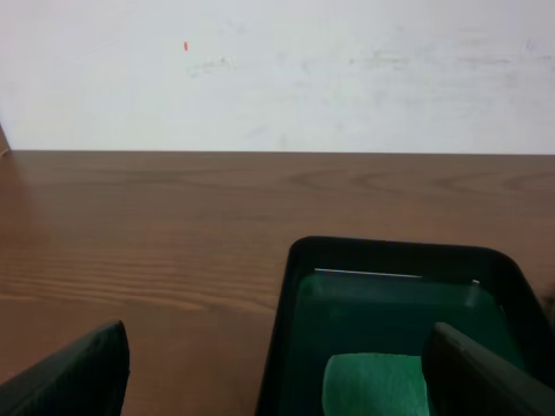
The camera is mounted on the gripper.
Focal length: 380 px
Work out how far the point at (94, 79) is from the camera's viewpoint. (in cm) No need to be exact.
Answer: 58 cm
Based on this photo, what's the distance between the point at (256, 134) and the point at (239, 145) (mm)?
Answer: 33 mm
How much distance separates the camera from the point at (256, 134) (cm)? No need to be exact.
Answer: 59 cm
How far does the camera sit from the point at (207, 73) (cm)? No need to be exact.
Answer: 55 cm
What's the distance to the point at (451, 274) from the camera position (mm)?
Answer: 330 mm
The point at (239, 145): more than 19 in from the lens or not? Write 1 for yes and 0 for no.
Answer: 1
